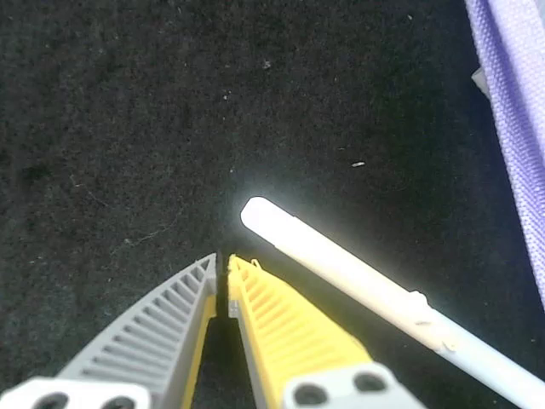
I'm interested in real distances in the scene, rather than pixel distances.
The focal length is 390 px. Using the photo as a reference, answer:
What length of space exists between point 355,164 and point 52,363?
5.01 inches

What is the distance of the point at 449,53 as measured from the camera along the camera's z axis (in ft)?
0.49

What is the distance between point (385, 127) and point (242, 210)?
62 millimetres

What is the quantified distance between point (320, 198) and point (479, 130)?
67 mm

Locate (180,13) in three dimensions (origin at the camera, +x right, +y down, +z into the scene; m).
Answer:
(-0.031, -0.069, 0.144)

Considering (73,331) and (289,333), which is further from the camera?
(73,331)

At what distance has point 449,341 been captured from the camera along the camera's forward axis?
0.13 m

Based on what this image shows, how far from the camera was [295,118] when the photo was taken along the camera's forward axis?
144mm

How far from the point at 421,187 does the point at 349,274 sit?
0.04m

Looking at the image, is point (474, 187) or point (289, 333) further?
point (474, 187)

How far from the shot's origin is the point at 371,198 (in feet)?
0.47

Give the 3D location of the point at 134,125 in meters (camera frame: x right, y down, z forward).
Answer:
(-0.046, -0.027, 0.140)

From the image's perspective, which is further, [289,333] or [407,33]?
[407,33]

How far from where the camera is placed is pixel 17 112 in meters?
0.14

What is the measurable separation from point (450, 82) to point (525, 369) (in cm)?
11.1

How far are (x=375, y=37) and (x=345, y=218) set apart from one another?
0.232 feet

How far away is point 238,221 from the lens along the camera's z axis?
14.0cm

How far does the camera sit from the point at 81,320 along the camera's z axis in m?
0.13

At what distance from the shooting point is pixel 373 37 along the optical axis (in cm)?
14.9

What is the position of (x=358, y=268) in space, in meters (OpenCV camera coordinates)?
(0.033, 0.024, 0.131)

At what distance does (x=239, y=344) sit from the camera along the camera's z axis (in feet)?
0.44
